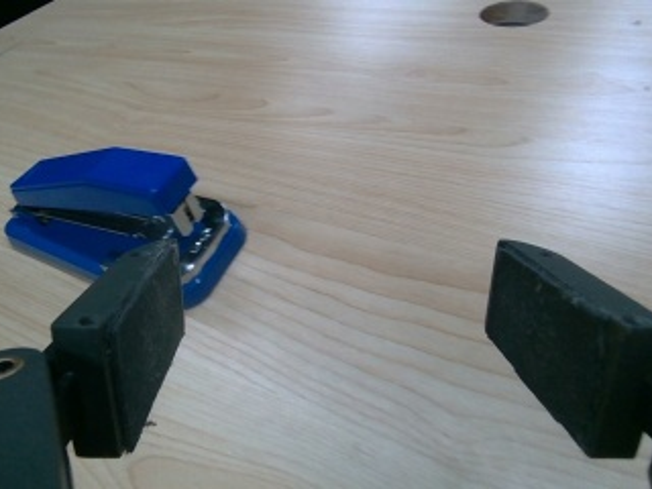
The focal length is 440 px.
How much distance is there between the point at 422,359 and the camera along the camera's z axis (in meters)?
0.17

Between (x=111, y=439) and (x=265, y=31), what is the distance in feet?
1.27

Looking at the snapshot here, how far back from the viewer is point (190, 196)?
18.2 centimetres

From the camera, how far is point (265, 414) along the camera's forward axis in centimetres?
15.9

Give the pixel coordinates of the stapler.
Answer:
[115,219]

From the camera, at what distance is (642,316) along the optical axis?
2.78 inches

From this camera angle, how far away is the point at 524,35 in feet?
1.04

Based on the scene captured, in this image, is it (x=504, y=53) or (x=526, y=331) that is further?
(x=504, y=53)

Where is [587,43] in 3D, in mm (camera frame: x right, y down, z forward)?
(171, -131, 298)

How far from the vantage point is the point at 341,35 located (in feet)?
1.18

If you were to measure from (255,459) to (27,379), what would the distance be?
0.348ft

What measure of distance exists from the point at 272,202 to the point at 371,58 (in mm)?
161

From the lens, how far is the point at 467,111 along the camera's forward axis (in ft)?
0.87

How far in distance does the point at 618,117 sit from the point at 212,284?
0.751ft

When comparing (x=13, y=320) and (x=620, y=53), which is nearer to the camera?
(x=13, y=320)

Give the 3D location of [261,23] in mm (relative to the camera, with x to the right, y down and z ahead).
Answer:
(-59, -202, 400)

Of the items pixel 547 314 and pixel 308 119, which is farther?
pixel 308 119

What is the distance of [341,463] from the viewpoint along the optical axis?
145 millimetres
